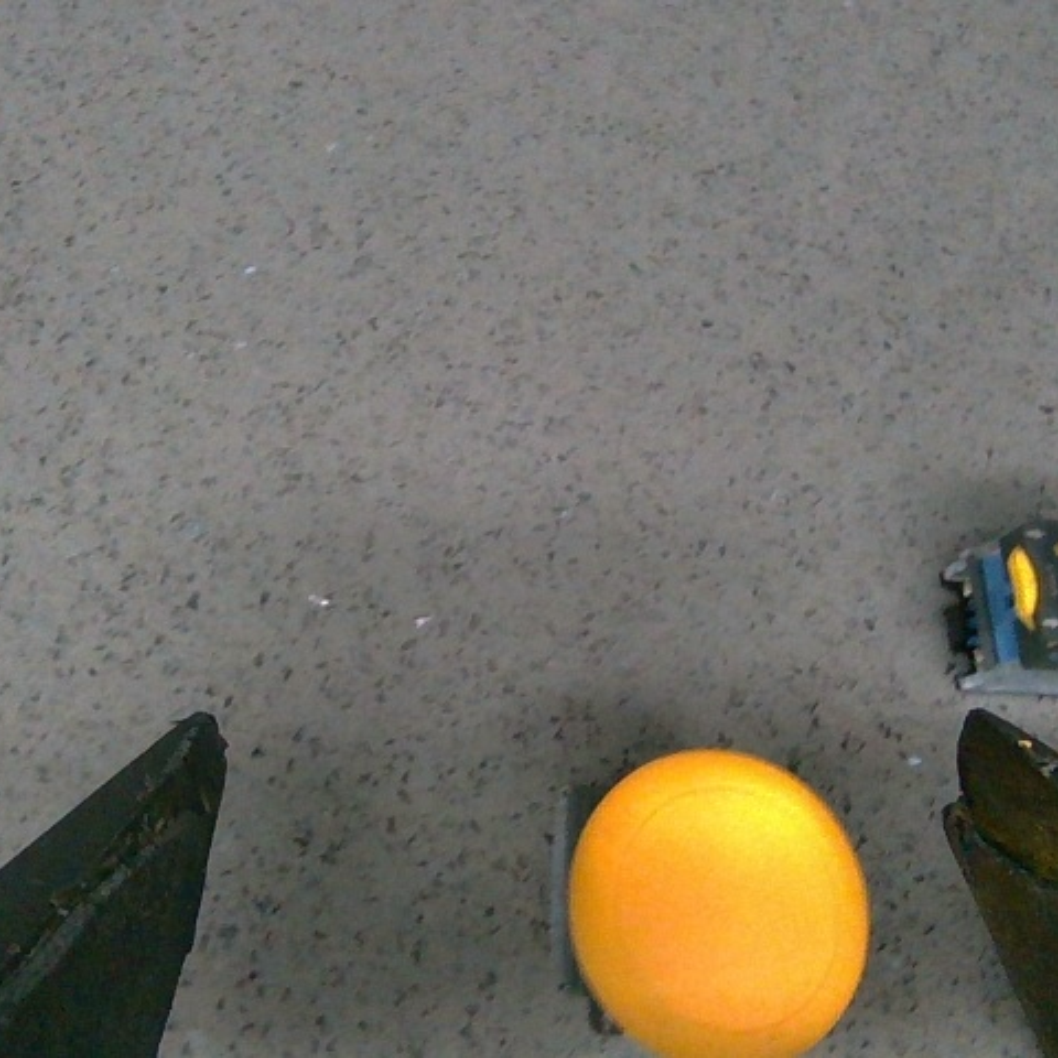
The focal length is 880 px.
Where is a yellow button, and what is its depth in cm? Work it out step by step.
Pixel: (719, 900)
Edges: (569, 903), (869, 903)
Span in the image = 869 − 569 = 300 px
Real span ≈ 3.7 cm
Distance from the camera = focal length × real span / span in the image = 880 × 3.7 / 300 = 10.9 cm
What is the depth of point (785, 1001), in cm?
10.1
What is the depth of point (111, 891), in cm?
7.4
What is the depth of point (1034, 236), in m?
0.244
